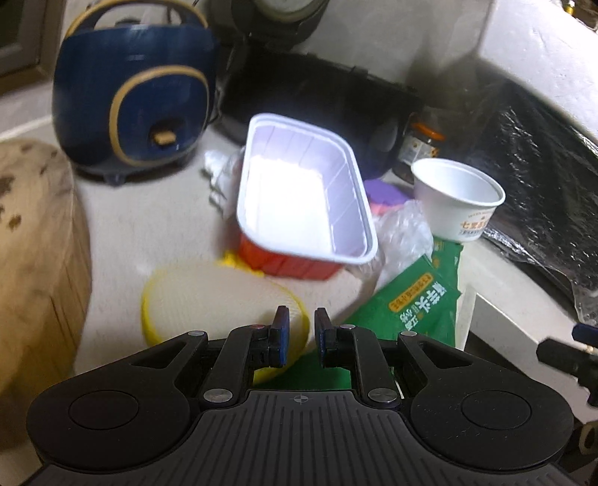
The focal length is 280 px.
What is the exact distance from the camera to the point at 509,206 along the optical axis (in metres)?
0.355

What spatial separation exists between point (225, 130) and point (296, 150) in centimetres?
23.7

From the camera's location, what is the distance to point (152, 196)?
0.280 m

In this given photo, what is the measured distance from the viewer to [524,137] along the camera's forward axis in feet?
0.976

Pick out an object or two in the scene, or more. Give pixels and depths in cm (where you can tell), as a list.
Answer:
- round yellow-rimmed lid [221, 299]: 18.1 cm
- blue rice cooker [131, 101]: 19.8 cm
- crumpled clear plastic bag [404, 232]
- white paper bowl [456, 198]: 29.7 cm
- wooden block [34, 262]

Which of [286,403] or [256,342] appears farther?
[256,342]

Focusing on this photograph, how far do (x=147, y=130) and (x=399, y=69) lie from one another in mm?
526

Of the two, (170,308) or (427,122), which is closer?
(170,308)

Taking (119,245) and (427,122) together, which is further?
(427,122)

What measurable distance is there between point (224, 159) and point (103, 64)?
0.610 ft

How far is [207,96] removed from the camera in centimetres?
26.9

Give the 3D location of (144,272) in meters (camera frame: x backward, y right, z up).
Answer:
(-0.205, -0.128, -0.021)

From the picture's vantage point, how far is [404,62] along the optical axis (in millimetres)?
476

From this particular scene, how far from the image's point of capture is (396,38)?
1.495 ft

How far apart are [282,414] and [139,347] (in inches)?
5.92

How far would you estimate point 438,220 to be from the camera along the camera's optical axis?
337 millimetres

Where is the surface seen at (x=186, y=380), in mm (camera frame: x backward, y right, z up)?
(-69, -32, -39)

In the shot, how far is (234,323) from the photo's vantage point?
166 mm
